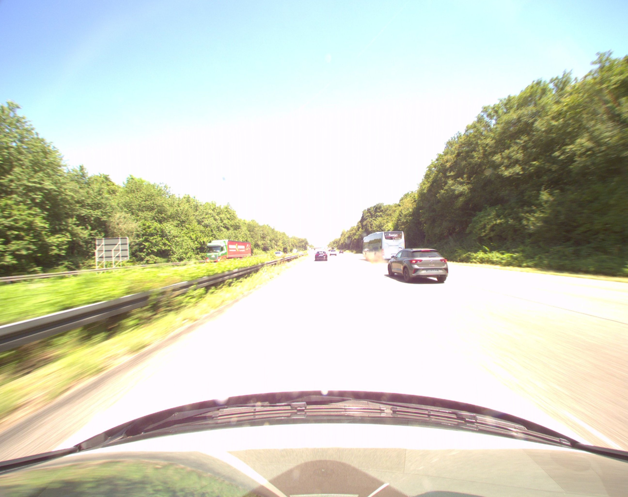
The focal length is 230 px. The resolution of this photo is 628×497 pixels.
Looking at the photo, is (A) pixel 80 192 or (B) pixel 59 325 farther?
(A) pixel 80 192

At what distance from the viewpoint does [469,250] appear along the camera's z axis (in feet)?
84.5

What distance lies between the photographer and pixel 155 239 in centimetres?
3779

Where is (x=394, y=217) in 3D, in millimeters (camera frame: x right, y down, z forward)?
(20883, -7918, 64395)

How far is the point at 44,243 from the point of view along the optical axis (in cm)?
2273

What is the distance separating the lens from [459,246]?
2779cm

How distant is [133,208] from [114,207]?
89.3 inches

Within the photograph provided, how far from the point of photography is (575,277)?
1144cm

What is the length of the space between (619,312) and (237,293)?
9.81 meters

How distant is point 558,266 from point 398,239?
38.7 ft

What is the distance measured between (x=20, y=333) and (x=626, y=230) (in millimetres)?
23490

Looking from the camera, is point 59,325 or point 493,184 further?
point 493,184

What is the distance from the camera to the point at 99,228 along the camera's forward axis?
3219 cm

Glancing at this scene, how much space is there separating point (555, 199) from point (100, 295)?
85.0ft

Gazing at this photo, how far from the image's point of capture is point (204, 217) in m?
61.7

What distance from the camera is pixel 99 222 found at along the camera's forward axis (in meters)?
32.4

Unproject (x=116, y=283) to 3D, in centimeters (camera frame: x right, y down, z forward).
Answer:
(-421, 74, 491)

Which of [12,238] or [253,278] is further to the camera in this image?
[12,238]

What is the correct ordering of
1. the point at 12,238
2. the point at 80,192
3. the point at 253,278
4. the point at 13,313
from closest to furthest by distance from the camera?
the point at 13,313 → the point at 253,278 → the point at 12,238 → the point at 80,192

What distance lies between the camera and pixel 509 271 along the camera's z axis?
1448 centimetres

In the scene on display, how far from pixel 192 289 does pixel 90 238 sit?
3674 cm

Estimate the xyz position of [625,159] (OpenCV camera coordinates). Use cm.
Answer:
(1572, -443, 1201)

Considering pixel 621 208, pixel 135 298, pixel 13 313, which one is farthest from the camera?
pixel 621 208
